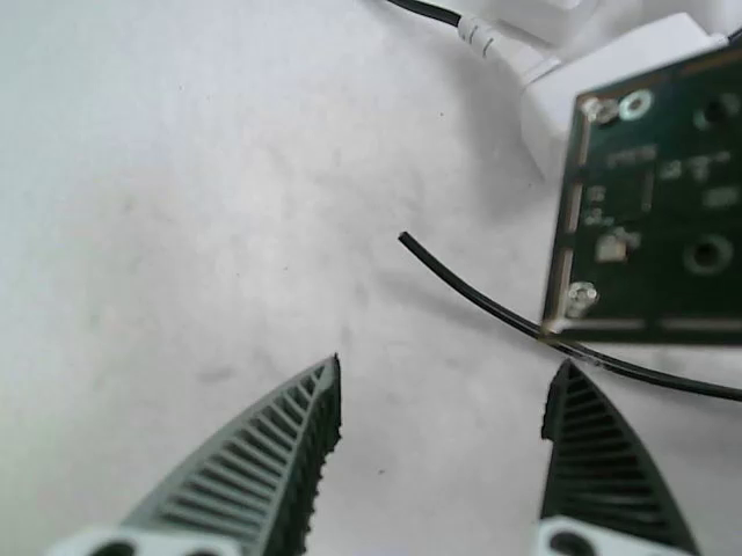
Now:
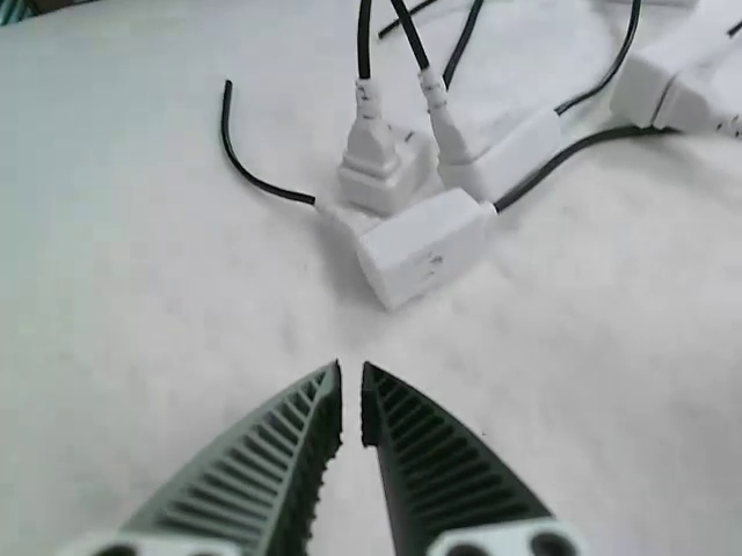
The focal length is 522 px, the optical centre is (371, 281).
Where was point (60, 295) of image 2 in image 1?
[93, 108]
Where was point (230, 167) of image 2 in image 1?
out of view
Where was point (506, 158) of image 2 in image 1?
out of view
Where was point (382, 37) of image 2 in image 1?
out of view
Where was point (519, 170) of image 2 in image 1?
out of view
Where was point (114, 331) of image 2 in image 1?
[166, 158]
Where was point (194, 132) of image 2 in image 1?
out of view
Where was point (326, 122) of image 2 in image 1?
out of view
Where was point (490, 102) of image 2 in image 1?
out of view
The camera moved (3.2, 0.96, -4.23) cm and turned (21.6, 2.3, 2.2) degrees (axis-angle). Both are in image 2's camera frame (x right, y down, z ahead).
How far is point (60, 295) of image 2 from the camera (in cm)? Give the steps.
Match in image 1: (93, 108)
Lens distortion: small
With the camera's turn undone = (93, 108) rotated by (-21.6, -2.3, -2.2) degrees = (77, 320)
Disparity in y = 320 - 295 = 25 px
Pixels from centre = 320 - 281 = 39 px
Depth = (focal length * move down - pixels from centre * move ahead) / disparity = (522 * 0.96 - 39 * (-4.23)) / 25 = (501.12 - (-164.97)) / 25 = 666.09 / 25 = 26.6 cm
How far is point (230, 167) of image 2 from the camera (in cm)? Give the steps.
Match in image 1: out of view, so can't triangulate
Estimated depth: about 28.9 cm
